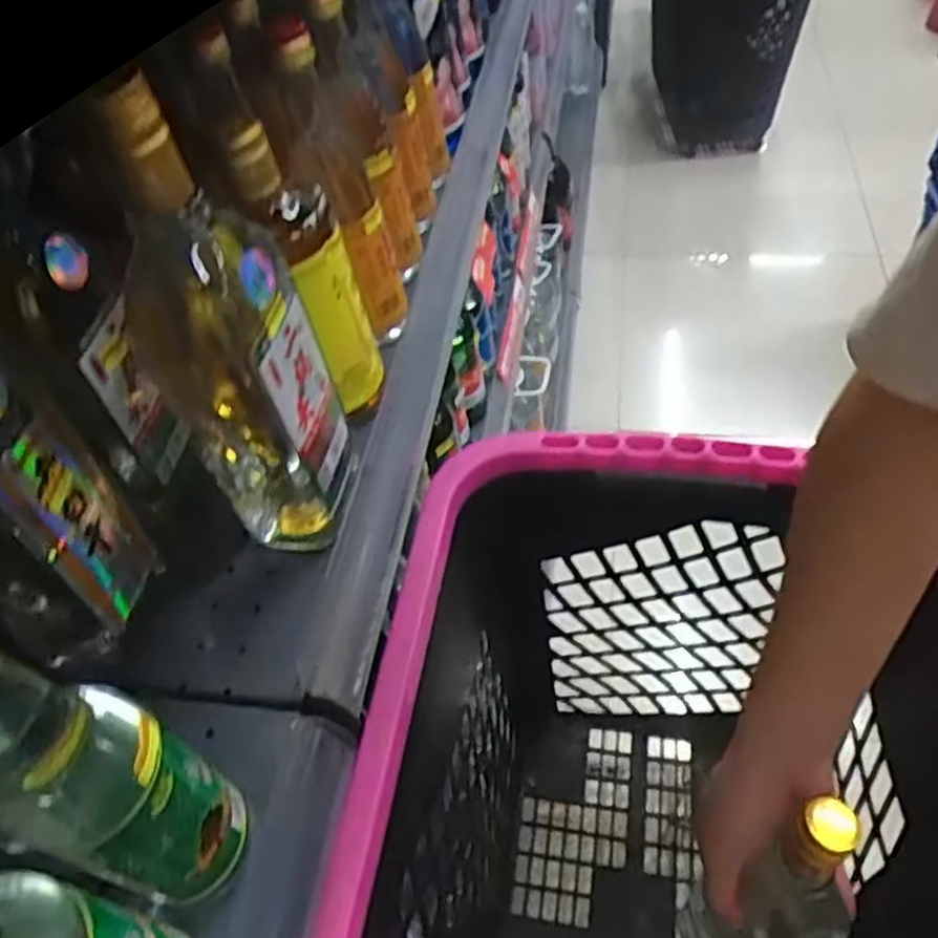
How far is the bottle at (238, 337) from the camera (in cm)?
38.5
